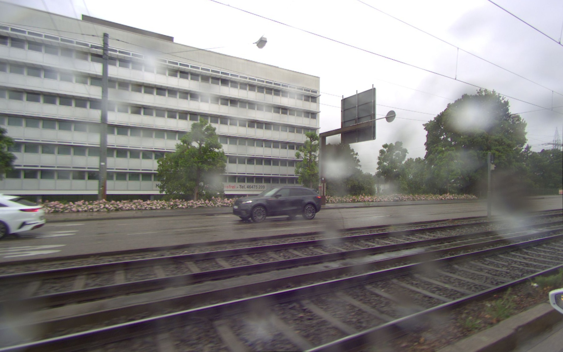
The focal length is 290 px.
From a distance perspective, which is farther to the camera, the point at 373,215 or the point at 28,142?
the point at 28,142

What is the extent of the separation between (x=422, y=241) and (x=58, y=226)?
13.4 m

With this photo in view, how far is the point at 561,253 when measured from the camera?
7.57 metres

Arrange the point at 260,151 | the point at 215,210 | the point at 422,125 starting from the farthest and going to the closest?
the point at 260,151 → the point at 422,125 → the point at 215,210

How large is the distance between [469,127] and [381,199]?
21.8 m

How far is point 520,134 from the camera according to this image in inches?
1774

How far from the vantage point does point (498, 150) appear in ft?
141

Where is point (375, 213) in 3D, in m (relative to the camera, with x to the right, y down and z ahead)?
(5.18, 1.93, 16.22)

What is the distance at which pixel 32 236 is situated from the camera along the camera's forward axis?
30.7 ft

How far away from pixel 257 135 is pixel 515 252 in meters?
49.6

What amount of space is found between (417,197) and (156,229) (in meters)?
30.7

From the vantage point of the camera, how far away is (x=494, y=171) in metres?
41.8

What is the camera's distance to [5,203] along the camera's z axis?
9.34m

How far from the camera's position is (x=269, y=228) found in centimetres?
1101

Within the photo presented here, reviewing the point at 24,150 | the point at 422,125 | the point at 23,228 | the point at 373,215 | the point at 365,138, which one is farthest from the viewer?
the point at 422,125

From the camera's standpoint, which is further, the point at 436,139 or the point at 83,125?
the point at 436,139

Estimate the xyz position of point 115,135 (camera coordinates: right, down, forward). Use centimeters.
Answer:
(-2596, -630, 4471)

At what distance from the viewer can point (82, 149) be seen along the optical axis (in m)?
42.6

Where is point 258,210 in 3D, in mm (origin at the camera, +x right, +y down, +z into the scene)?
(-1175, 1434, 13454)

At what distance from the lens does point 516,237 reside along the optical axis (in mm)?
9615

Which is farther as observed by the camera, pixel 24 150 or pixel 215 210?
pixel 24 150

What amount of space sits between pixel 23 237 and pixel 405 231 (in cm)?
1282

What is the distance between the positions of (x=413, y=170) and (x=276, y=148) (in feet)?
104
